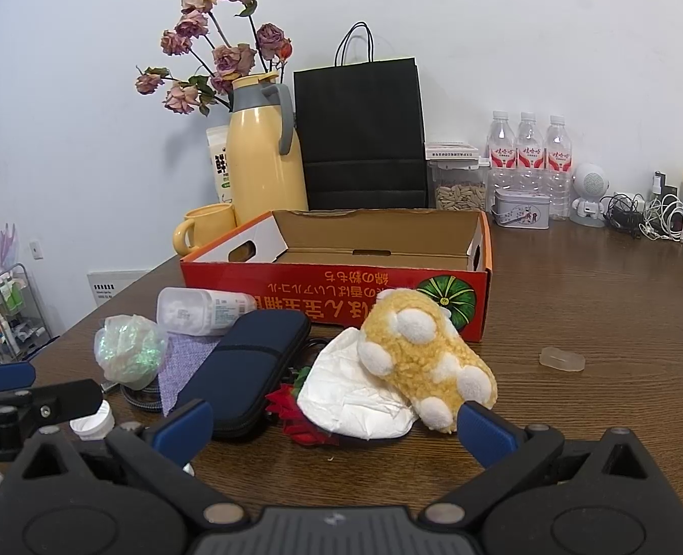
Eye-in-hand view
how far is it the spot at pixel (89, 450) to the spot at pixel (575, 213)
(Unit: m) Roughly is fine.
Roughly 0.88 meters
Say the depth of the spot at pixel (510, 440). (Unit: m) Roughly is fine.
Roughly 0.09 meters
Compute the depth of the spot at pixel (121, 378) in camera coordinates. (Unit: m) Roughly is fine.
Roughly 0.26 meters
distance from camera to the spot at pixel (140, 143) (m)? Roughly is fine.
Roughly 0.96 meters
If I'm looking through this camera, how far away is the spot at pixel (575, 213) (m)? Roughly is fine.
Roughly 0.71 meters
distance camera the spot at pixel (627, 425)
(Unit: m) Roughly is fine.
Roughly 0.20 meters
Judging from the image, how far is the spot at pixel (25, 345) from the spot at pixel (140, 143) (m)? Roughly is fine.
Roughly 1.26 meters
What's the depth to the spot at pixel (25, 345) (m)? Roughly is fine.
Roughly 1.34 meters
